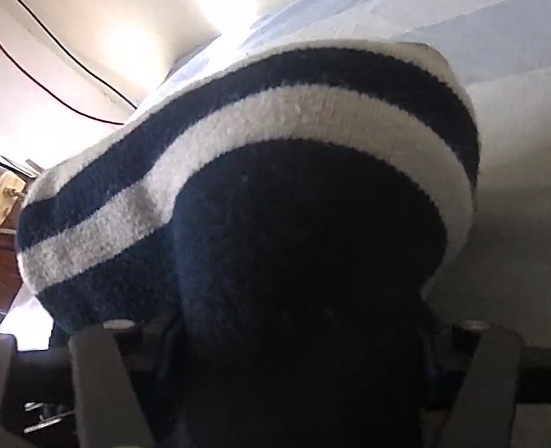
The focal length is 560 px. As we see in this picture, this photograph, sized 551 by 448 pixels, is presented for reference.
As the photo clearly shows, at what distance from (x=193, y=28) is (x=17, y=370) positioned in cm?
57.4

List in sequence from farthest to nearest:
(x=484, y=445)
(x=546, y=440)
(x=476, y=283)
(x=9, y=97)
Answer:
(x=9, y=97), (x=476, y=283), (x=546, y=440), (x=484, y=445)

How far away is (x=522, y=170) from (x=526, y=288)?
0.05 meters

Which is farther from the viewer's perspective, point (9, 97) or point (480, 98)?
point (9, 97)

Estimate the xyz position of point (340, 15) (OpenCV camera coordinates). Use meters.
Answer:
(0.048, -0.154, 0.396)

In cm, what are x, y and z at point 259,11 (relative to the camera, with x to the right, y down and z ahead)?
(-1.7, -21.2, 53.9)

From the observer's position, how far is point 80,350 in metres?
0.09

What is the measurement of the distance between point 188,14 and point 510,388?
0.58 meters

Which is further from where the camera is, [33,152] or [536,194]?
[33,152]

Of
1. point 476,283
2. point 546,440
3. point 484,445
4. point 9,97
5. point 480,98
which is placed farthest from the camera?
point 9,97

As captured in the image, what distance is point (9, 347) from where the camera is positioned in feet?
0.27

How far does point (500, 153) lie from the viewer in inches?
7.90

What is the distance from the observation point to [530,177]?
0.18m

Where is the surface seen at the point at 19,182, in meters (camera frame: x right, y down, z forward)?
(-0.361, -0.051, 0.735)

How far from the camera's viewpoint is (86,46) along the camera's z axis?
71.2 centimetres

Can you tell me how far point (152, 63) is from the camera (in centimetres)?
69.0

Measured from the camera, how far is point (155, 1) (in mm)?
582

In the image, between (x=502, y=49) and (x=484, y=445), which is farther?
(x=502, y=49)

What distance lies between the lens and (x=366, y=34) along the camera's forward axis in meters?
0.35

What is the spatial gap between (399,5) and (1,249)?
2.088ft

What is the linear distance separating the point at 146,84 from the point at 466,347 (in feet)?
2.32

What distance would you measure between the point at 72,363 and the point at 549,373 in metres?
0.08

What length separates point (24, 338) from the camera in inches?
19.17
